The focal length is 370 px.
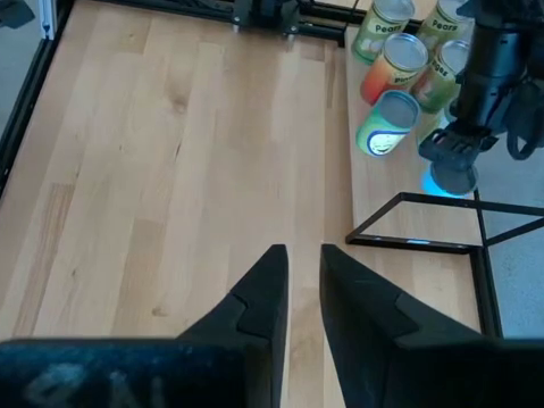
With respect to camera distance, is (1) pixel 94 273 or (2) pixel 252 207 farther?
(2) pixel 252 207

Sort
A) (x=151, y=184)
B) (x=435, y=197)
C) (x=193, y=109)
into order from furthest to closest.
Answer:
1. (x=193, y=109)
2. (x=151, y=184)
3. (x=435, y=197)

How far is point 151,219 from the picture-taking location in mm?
535

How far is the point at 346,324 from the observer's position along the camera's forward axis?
0.264ft

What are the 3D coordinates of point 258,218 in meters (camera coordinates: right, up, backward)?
(-0.021, -0.022, -0.562)

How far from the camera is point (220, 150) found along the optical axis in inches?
23.50

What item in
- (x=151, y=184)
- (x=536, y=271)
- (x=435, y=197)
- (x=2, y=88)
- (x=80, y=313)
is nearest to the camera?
(x=435, y=197)

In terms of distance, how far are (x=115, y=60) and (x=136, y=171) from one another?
22.2cm

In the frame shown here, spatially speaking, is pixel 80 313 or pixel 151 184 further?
pixel 151 184

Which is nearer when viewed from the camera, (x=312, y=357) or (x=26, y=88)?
(x=312, y=357)

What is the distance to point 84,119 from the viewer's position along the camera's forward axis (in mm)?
579

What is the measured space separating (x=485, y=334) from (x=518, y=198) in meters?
1.451

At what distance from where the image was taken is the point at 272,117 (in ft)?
2.089

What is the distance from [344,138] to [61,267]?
48.4 centimetres

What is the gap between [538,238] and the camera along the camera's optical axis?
1.646 metres

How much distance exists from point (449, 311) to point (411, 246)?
110 millimetres

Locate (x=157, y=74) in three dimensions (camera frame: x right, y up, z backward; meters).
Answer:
(-0.201, 0.227, -0.634)

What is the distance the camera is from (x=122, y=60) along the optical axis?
63.2cm

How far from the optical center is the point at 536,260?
5.242 feet

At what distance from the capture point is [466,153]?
42.9 cm

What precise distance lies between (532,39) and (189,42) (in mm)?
534

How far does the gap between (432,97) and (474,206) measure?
26.1 cm

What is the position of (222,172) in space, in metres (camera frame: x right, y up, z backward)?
(-0.080, 0.051, -0.582)
